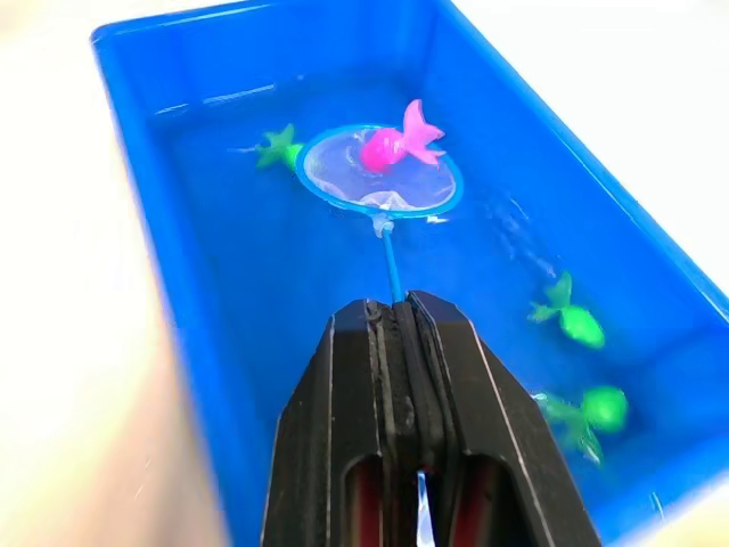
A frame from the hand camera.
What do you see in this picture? My black gripper is holding a blue round scoop with a pink toy fish on it over a blue tray that also contains green toy fish.
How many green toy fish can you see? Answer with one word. Three
Checking: how far is the spot at pixel (524,129) from my camera right now? 22.3 centimetres
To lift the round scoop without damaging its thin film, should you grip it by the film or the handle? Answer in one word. Handle
what's the gap in depth from the spot at pixel (600,201) to the spot at pixel (248,193) 5.4 centimetres
The spot at pixel (191,58) vs the pink fish located at (399,144): is the first one farther from the camera? Answer yes or no. yes
